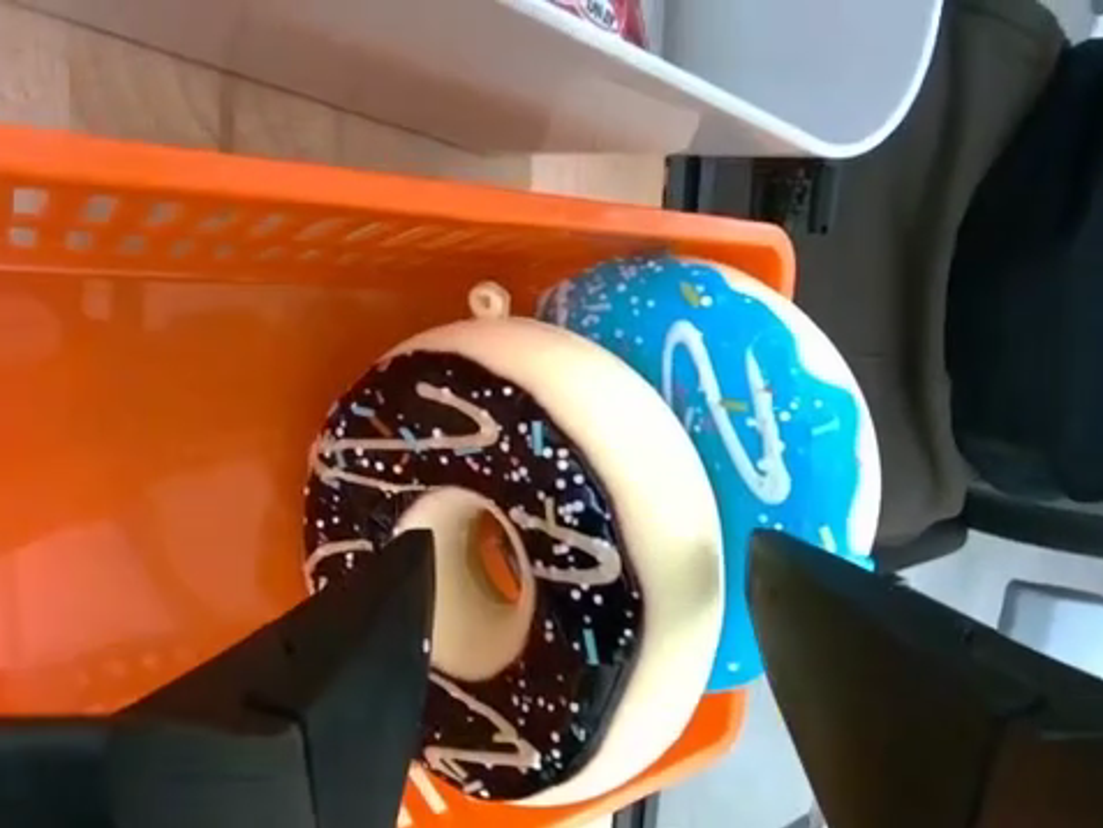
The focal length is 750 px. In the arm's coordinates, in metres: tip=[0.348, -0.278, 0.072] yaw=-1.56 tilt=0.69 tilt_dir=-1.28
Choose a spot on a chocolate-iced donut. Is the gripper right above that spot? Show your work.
Chocolate-iced donut: pixel (560, 484)
Where the gripper would land: (588, 555)
Error right in the image ≈ -0.006 m
Error up in the image ≈ 0.012 m
Image right, in the arm's axes = (cos(yaw), sin(yaw)) = (cos(-1.56), sin(-1.56)) = (0.011, -1.000)
Image up, in the arm's axes = (-sin(yaw), cos(yaw)) = (1.000, 0.011)
Move = error right × image right + error up × image up = -0.006 × (0.011, -1.000) + 0.012 × (1.000, 0.011) = (0.012, 0.006) m
Goal = tip + move = (0.348, -0.278) + (0.012, 0.006) = (0.360, -0.272) m
Distance to move = √(0.012² + 0.006²) = 0.013 m
Lined up (within 0.02 m)? 0.013 < 0.02, so yes
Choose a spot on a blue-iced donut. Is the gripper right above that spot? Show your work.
Blue-iced donut: pixel (768, 417)
Where the gripper would land: (588, 555)
Error right in the image ≈ 0.026 m
Error up in the image ≈ 0.020 m
Image right, in the arm's axes = (cos(yaw), sin(yaw)) = (cos(-1.56), sin(-1.56)) = (0.011, -1.000)
Image up, in the arm's axes = (-sin(yaw), cos(yaw)) = (1.000, 0.011)
Move = error right × image right + error up × image up = 0.026 × (0.011, -1.000) + 0.020 × (1.000, 0.011) = (0.020, -0.026) m
Goal = tip + move = (0.348, -0.278) + (0.020, -0.026) = (0.368, -0.304) m
Distance to move = √(0.020² + (-0.026)²) = 0.033 m
Lined up (within 0.02 m)? 0.033 ≥ 0.02, so no
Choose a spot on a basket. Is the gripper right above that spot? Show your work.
Basket: pixel (121, 396)
Where the gripper would land: (588, 555)
Error right in the image ≈ -0.048 m
Error up in the image ≈ 0.021 m
Image right, in the arm's axes = (cos(yaw), sin(yaw)) = (cos(-1.56), sin(-1.56)) = (0.011, -1.000)
Image up, in the arm's axes = (-sin(yaw), cos(yaw)) = (1.000, 0.011)
Move = error right × image right + error up × image up = -0.048 × (0.011, -1.000) + 0.021 × (1.000, 0.011) = (0.020, 0.048) m
Goal = tip + move = (0.348, -0.278) + (0.020, 0.048) = (0.368, -0.230) m
Distance to move = √(0.020² + 0.048²) = 0.052 m
Lined up (within 0.02 m)? 0.052 ≥ 0.02, so no
